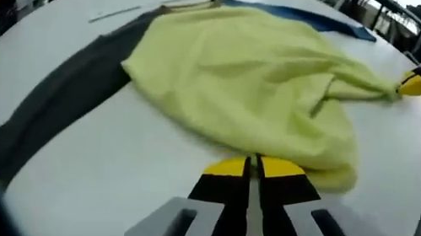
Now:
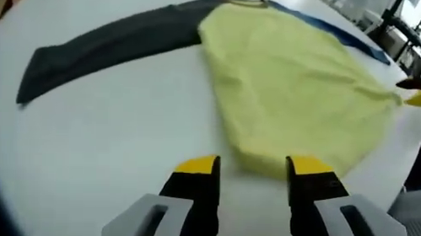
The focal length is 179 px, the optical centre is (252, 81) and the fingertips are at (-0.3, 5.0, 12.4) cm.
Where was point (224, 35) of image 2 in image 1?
[161, 55]
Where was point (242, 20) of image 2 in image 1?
[183, 30]
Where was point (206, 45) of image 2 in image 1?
[136, 78]
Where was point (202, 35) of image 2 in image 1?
[127, 69]
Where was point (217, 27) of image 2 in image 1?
[151, 47]
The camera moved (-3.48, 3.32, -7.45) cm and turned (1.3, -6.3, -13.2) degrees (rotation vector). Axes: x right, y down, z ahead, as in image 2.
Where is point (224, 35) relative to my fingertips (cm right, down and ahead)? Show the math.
Match in image 1: (161, 55)
Lens distortion: too large to triangulate
Depth ≈ 26.0 cm
Right of the camera = (x − centre x) × depth / focal length = (224 − 252) × 26.0 / 179 = -4.1 cm
Down from the camera = (y − centre y) × depth / focal length = (35 − 81) × 26.0 / 179 = -6.7 cm
Offset = (right, down, depth) − fingertips = (-4.1, -6.7, 26.0) − (-0.3, 5.0, 12.4) = (-3.8, -11.7, 13.6) cm
Between the fingers? no
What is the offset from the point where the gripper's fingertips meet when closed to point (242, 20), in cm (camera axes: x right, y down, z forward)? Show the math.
Match in image 1: (183, 30)
Lens distortion: too large to triangulate
Depth ≈ 32.1 cm
Right of the camera ≈ -1.8 cm
Down from the camera ≈ -11.3 cm
Offset = (right, down, depth) − fingertips = (-1.8, -11.3, 32.1) − (-0.3, 5.0, 12.4) = (-1.5, -16.3, 19.7) cm
Between the fingers? no
